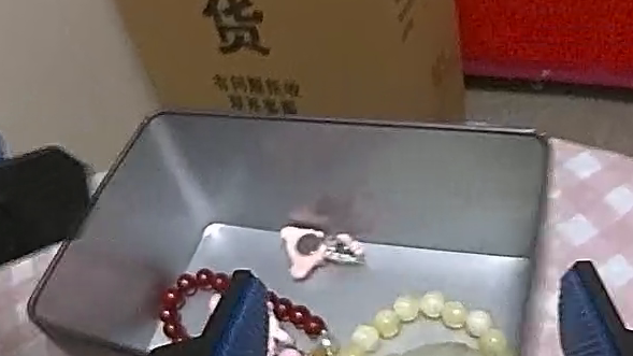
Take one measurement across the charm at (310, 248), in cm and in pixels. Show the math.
Actual span: about 2.6 cm
Edges: (288, 255), (351, 237)
Apparent span = sqrt((351 - 288)^2 + (255 - 237)^2) = 66 px
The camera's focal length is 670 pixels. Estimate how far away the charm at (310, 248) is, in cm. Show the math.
Depth = focal length * actual span / apparent span = 670 * 2.6 / 66 = 26.4 cm
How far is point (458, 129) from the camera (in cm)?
20.3
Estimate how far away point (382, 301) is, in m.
0.237
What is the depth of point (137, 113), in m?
1.068
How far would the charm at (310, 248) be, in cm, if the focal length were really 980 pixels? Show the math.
Depth = focal length * actual span / apparent span = 980 * 2.6 / 66 = 38.6 cm
